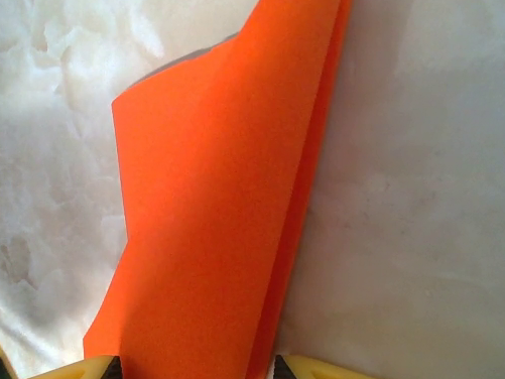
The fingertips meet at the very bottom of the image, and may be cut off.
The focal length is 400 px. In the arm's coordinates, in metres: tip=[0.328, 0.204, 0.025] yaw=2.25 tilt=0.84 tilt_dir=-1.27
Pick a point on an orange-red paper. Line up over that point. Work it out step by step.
Orange-red paper: at (220, 132)
Going straight down, the gripper lands at: (199, 374)
Offset right in the picture ≈ 0.003 m
Offset up in the picture ≈ 0.055 m
Picture right, in the arm's axes = (cos(yaw), sin(yaw)) = (cos(2.25), sin(2.25)) = (-0.628, 0.778)
Picture up, in the arm's axes = (-sin(yaw), cos(yaw)) = (-0.778, -0.628)
Move = offset right * picture right + offset up * picture up = 0.003 * (-0.628, 0.778) + 0.055 * (-0.778, -0.628) = (-0.045, -0.032) m
New position = tip + move = (0.328, 0.204) + (-0.045, -0.032) = (0.283, 0.172) m
Length of the move = sqrt((-0.045)^2 + (-0.032)^2) = 0.055 m
Lined up before the move (within 0.02 m)? 0.055 >= 0.02, so no
